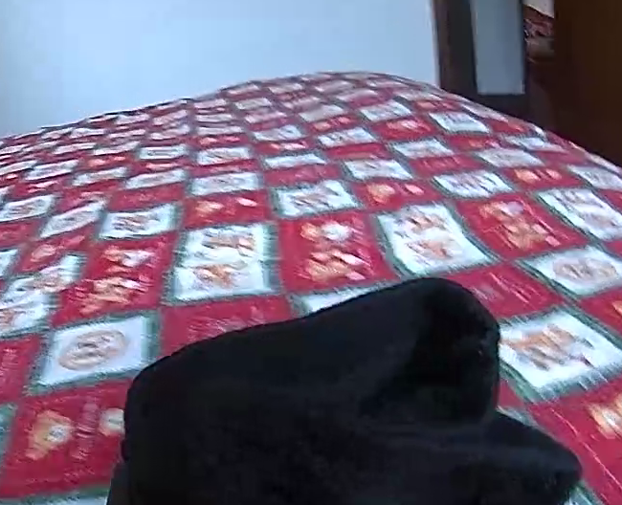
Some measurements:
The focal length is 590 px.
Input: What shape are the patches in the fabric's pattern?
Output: Roughly square
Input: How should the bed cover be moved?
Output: Grip it gently by an edge and pull slowly so it doesn't snag or bunch up.
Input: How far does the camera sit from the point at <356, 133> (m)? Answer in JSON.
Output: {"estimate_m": 0.93}
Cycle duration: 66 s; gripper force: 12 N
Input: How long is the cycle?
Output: The cycle lasts 66 s.
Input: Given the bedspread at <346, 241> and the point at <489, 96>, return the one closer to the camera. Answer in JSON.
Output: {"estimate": "bedspread at <346, 241>"}
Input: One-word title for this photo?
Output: Bedroom
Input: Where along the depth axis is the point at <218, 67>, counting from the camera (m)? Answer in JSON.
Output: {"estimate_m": 2.36}
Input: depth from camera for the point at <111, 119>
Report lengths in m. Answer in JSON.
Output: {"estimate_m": 1.40}
